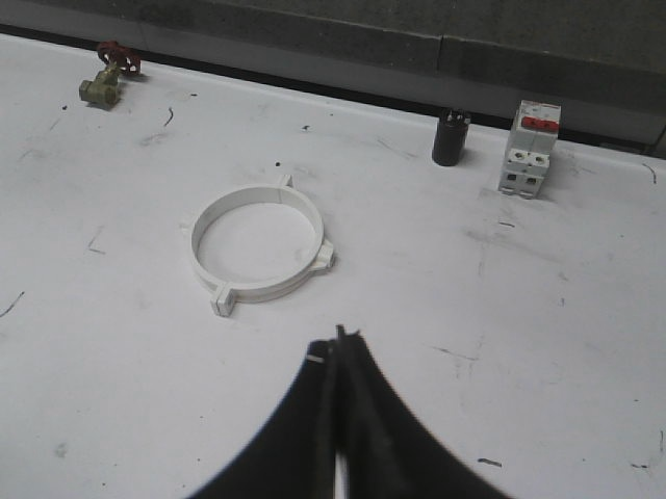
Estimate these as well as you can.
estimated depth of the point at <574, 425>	0.36 m.
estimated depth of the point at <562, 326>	0.40 m.
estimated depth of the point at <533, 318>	0.41 m.
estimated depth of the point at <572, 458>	0.34 m.
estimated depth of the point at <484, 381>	0.38 m.
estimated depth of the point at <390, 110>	0.58 m.
